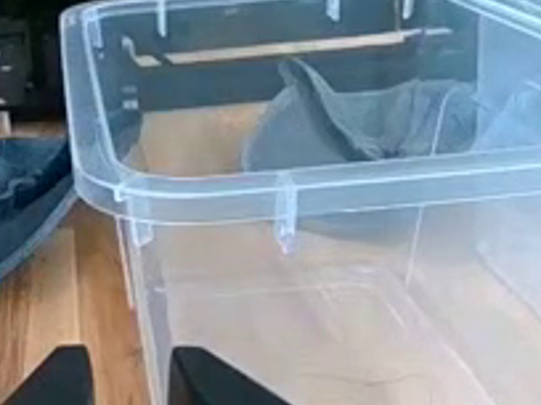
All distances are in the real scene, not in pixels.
What's the length of the vector from the point at <510, 297> to the point at <340, 242>? Reply in plain English.
Going straight from the point at <510, 297> to the point at <340, 242> covers 56 mm.
Calculate the distance from the point at <290, 38> to the point at <537, 19>. Reply in plain English.
The distance from the point at <290, 38> to the point at <537, 19> is 121 mm.
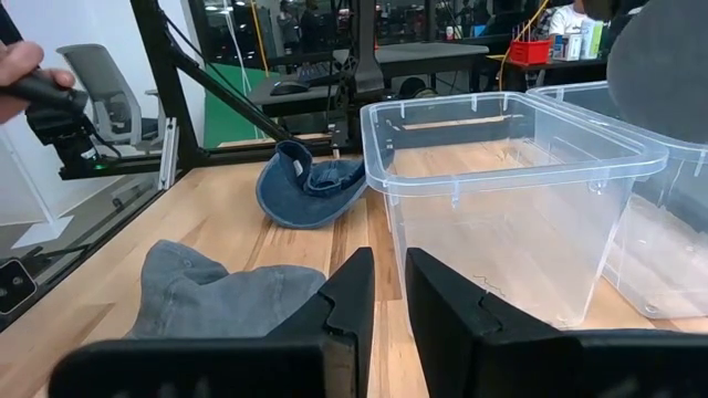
What's the length of the vector from the point at <572, 229> to the point at <112, 83>? Reply in plain English.
Going straight from the point at <572, 229> to the point at <112, 83> covers 3266 mm.
Calculate the distance from the point at <560, 247> to the point at <273, 283>. Reply in plain English.
The distance from the point at <560, 247> to the point at <273, 283> is 212 mm.
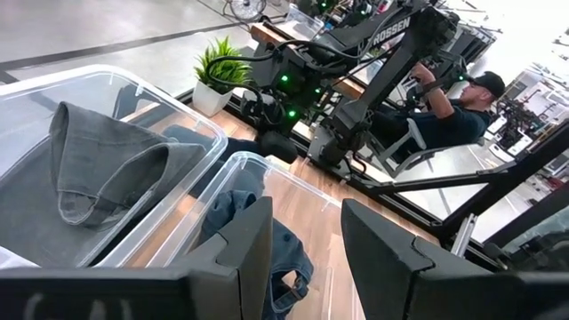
What's the length of the vector from the point at <67, 305> to the point at <385, 192>? Reply in plain English.
Going straight from the point at <67, 305> to the point at <385, 192> covers 792 mm.
Calculate the distance from the point at <226, 239> to the point at <173, 18>. Reply in plain English.
The distance from the point at <226, 239> to the point at <173, 18> is 4149 mm.
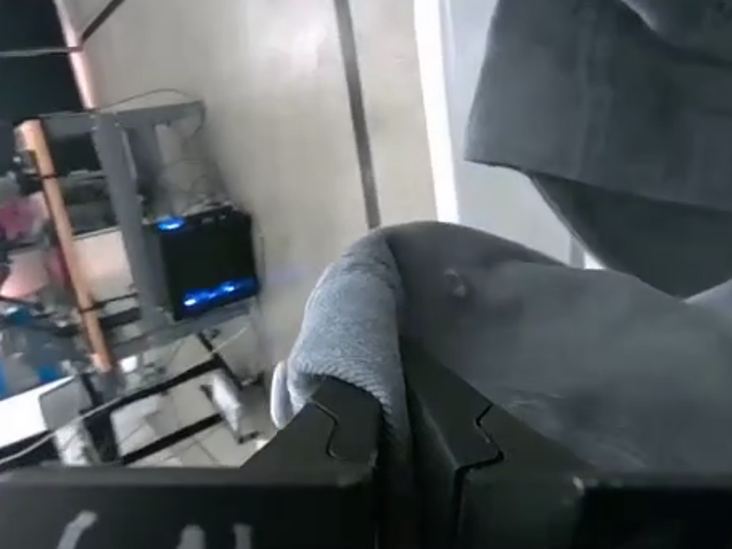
What's the length of the vector from the point at <74, 210> to the point at <351, 174>? Reply in plain English.
Going straight from the point at <74, 210> to the point at <351, 174> covers 1587 mm.
Calculate the distance from the point at <452, 375> to the point at <629, 94>. Reply in plain English.
The distance from the point at <452, 375> to the point at <629, 94> is 153 mm.
